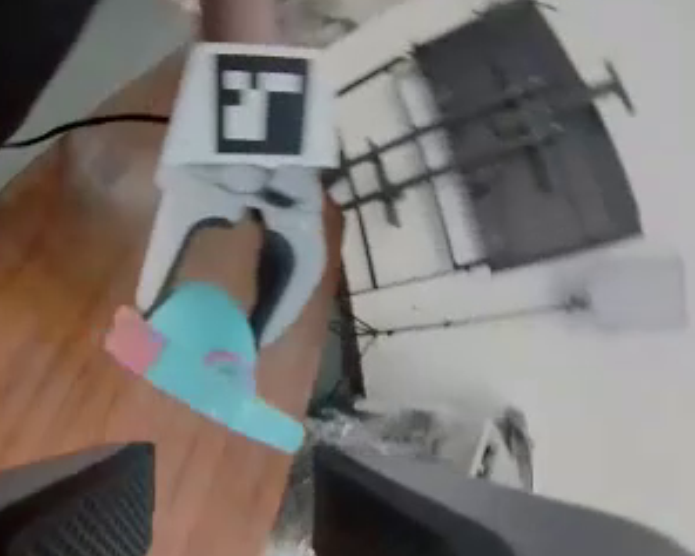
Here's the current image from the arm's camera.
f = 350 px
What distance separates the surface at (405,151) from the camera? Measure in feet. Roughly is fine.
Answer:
approx. 6 feet
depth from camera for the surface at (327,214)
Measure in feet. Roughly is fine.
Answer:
approx. 3 feet
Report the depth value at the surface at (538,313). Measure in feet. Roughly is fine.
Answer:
approx. 5 feet
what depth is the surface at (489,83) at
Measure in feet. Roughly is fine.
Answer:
approx. 5 feet
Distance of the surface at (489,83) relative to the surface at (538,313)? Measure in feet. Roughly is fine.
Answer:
approx. 3 feet
